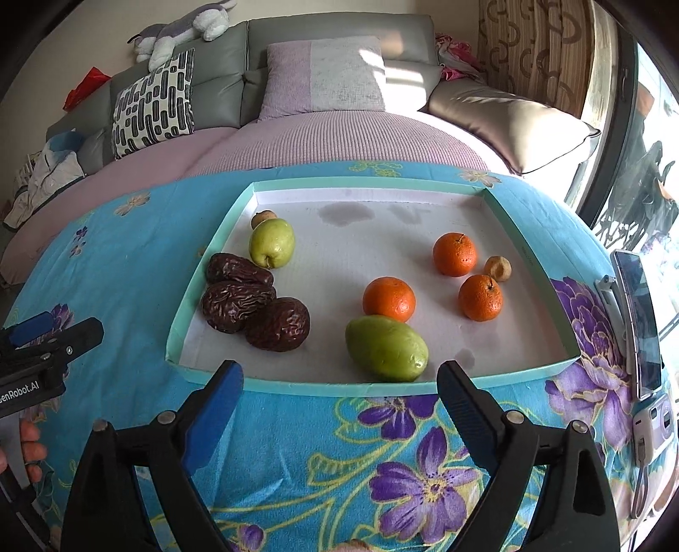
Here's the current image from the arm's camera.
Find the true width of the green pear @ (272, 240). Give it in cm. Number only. 3.7
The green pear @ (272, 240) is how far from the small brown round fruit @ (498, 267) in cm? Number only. 19.2
